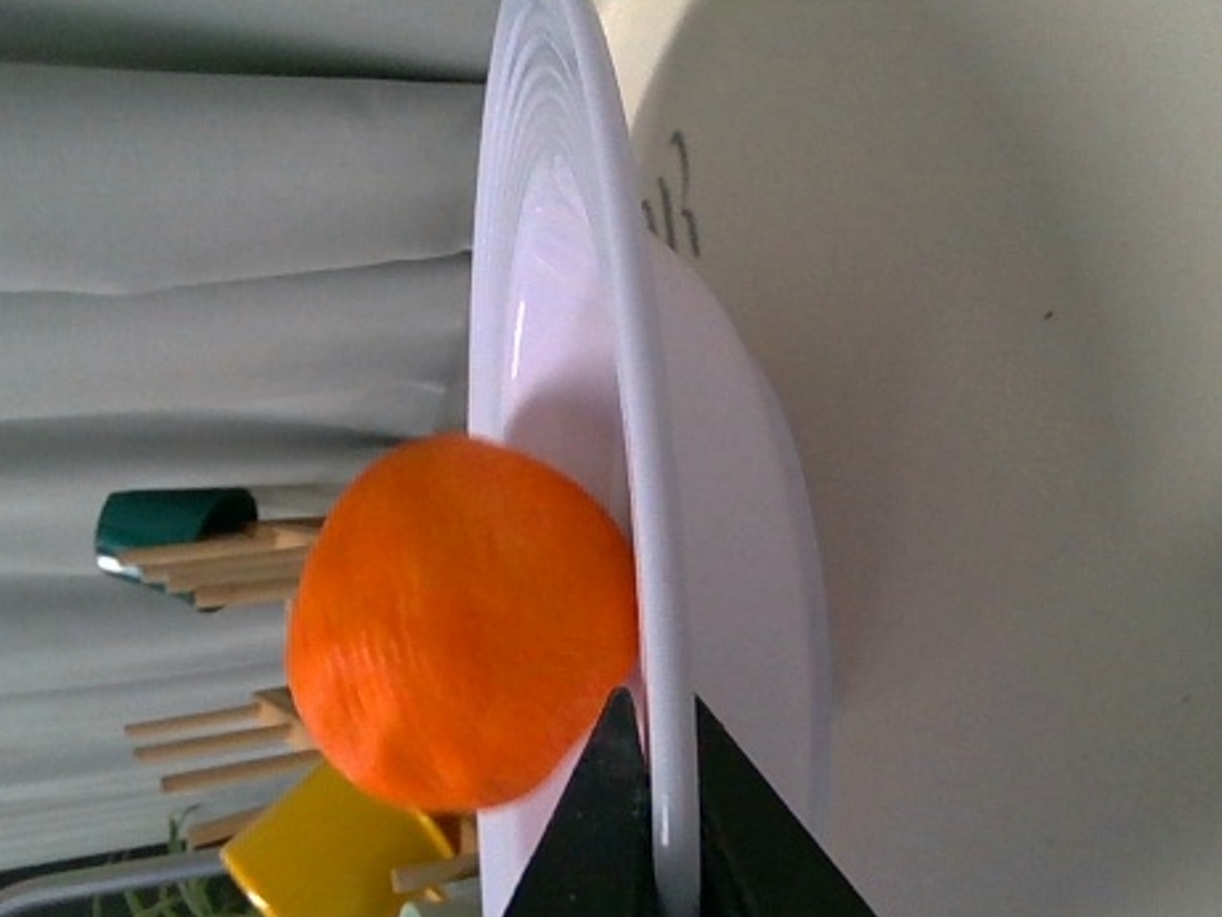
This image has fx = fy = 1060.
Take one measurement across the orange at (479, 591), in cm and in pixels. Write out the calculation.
Physical size ≈ 6.4 cm
Edge pixels: (347, 775), (563, 476)
Apparent size = sqrt((563 - 347)^2 + (775 - 476)^2) = 369 px
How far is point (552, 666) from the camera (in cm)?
16.8
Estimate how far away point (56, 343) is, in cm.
37.9
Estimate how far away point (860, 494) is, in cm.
14.9
